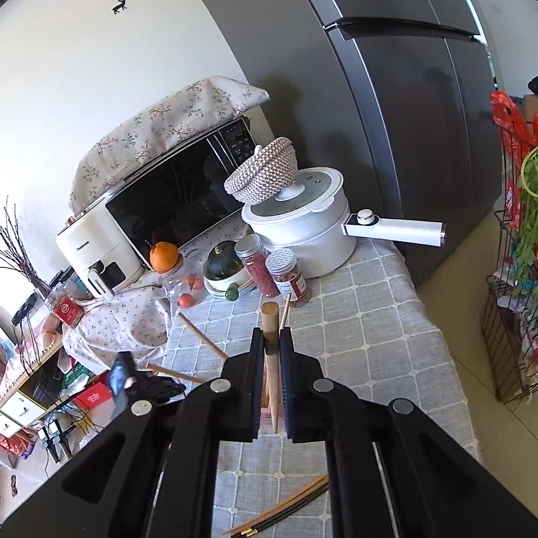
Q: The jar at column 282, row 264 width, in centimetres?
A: 5 cm
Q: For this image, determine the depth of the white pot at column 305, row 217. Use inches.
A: 18 in
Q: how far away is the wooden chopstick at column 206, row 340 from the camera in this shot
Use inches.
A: 14 in
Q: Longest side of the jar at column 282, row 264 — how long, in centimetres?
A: 12 cm
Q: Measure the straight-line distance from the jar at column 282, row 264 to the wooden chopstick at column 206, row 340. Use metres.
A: 0.20 m
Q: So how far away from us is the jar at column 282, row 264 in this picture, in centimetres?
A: 48 cm
